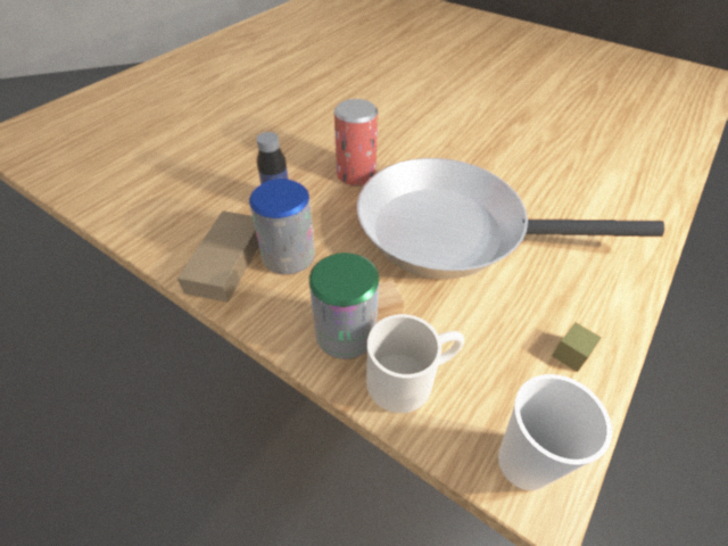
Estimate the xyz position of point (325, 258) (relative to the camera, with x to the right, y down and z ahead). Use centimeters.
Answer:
(-4.1, -1.5, 48.6)

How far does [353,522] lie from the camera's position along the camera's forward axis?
1.098m

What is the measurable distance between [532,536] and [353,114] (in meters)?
0.559

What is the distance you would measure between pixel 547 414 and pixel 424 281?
237mm

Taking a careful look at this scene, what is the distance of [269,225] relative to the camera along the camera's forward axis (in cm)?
54.6

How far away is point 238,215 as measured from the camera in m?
0.645

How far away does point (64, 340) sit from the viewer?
1428mm

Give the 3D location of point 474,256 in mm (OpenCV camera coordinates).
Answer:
(156, -23, 637)

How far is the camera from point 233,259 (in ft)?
1.931

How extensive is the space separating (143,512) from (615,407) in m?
1.110

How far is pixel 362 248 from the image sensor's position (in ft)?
2.134

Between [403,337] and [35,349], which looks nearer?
[403,337]

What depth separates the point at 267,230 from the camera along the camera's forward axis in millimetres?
553

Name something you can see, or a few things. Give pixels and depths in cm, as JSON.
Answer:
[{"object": "box", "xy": [221, 258], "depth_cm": 59.0}, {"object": "cup", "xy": [555, 429], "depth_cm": 43.5}, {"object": "can", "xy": [355, 141], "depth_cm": 67.6}, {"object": "block", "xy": [576, 346], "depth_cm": 50.7}]

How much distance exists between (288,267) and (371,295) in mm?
182

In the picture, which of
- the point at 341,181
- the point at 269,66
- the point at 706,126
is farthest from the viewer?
the point at 269,66

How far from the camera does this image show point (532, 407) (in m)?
0.428

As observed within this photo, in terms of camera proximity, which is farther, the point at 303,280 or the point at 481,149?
the point at 481,149
